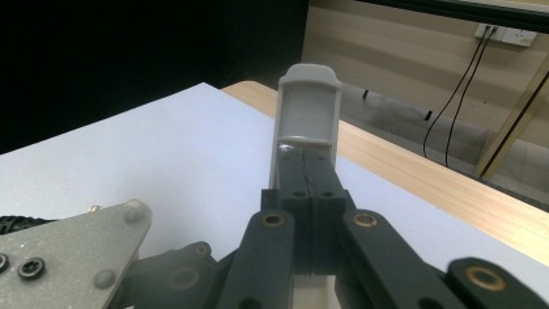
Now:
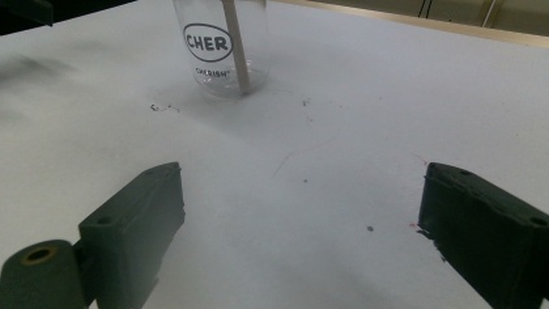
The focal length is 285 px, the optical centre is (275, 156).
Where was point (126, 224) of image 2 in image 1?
on the gripper
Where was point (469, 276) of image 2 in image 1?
on the gripper
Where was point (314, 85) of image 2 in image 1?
out of view
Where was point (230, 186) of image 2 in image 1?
out of view
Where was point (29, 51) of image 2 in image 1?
out of view
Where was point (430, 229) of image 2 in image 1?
on the gripper
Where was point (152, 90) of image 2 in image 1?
out of view
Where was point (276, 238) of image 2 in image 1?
out of view
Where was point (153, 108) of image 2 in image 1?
out of view
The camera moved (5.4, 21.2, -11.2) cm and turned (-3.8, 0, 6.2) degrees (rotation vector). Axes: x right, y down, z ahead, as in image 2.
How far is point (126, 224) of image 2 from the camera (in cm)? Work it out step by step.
Same point in image 1: it moves with the camera, so can't triangulate
Depth ≈ 6.2 cm
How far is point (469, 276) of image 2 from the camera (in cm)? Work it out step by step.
Same point in image 1: it moves with the camera, so can't triangulate
Depth ≈ 7.5 cm
